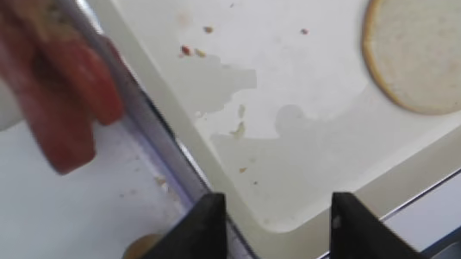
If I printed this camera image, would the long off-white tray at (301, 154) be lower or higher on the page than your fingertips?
The long off-white tray at (301, 154) is higher in the camera image.
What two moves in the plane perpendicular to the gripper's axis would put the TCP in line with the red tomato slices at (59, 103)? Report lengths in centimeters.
The alignment correction needed for the red tomato slices at (59, 103) in gripper coordinates is 8.1 cm to the left and 2.0 cm up.
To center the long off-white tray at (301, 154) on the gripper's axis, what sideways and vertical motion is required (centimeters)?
Move the gripper 1.4 cm to the right and 3.4 cm down.
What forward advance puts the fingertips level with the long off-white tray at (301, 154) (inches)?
Approx. 4.6 in.
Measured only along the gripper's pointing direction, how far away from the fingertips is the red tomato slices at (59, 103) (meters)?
0.048 m.
